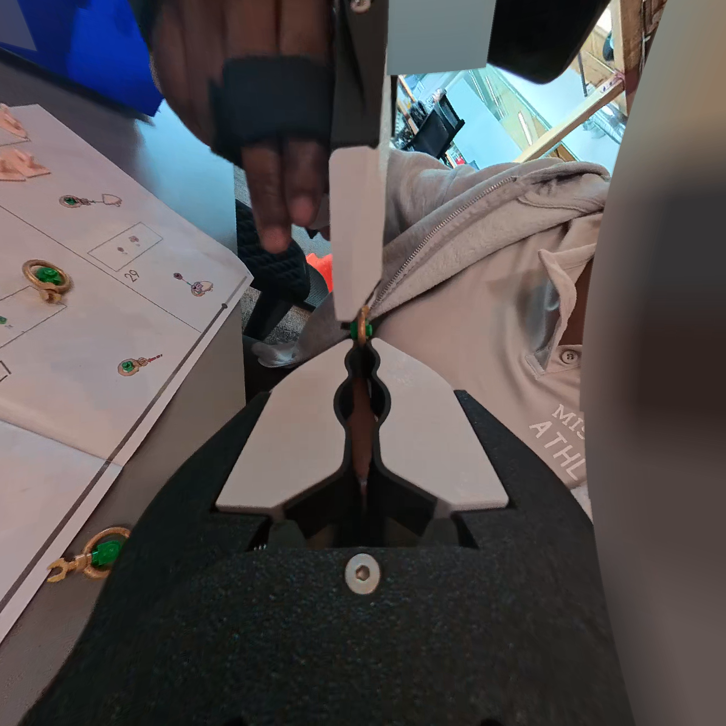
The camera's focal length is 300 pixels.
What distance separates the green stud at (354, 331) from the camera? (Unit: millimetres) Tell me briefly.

135 mm, roughly.

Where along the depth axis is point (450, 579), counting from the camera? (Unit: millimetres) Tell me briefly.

Maybe 49 mm.

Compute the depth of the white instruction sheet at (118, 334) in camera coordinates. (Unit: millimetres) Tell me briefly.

Depth: 179 mm.

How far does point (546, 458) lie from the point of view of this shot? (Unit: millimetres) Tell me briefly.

Somewhere near 248 mm.

